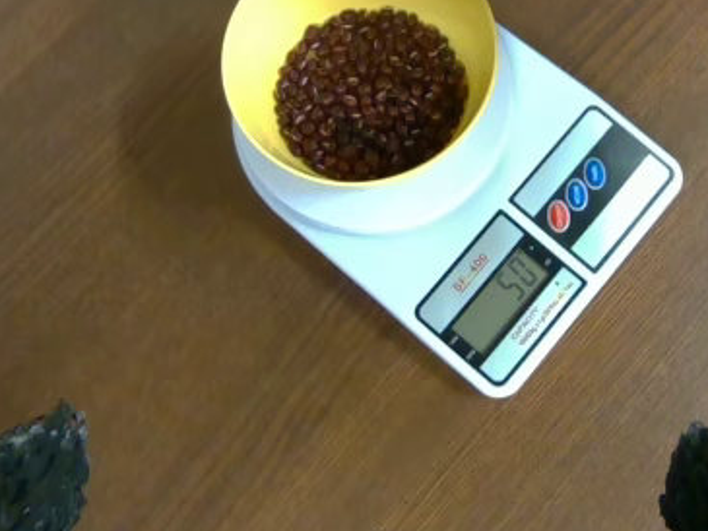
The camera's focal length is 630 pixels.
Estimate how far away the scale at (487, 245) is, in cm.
32.7
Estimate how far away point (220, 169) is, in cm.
35.4
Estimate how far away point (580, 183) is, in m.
0.316
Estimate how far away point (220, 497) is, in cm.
31.4
